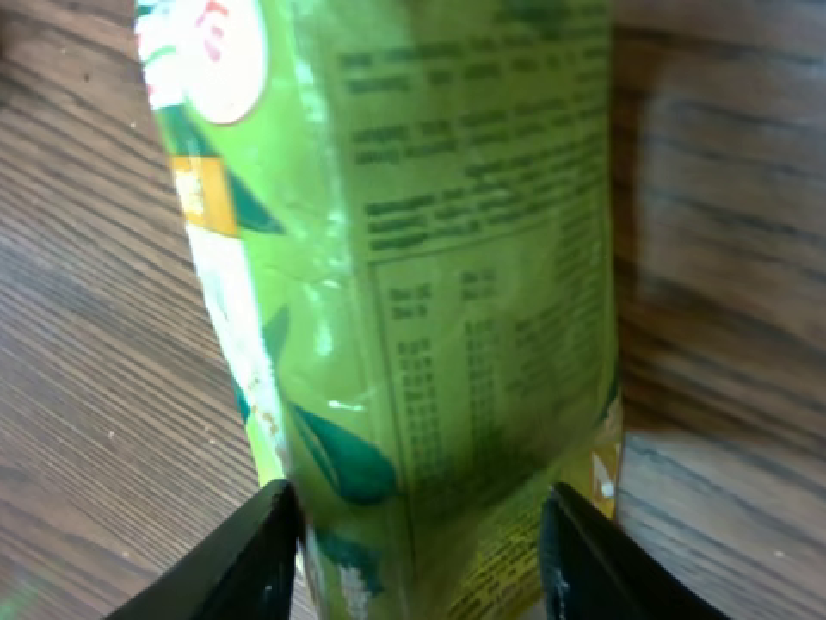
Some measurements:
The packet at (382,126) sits 6.4 centimetres from the gripper's fingertips.
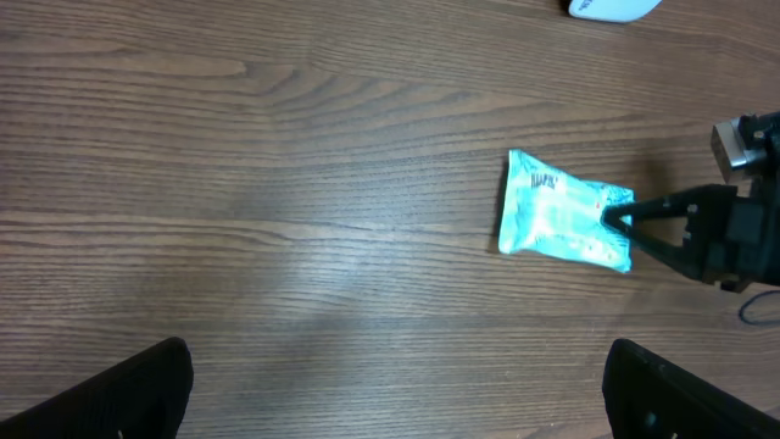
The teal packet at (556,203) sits 28.3 centimetres from the gripper's fingertips.
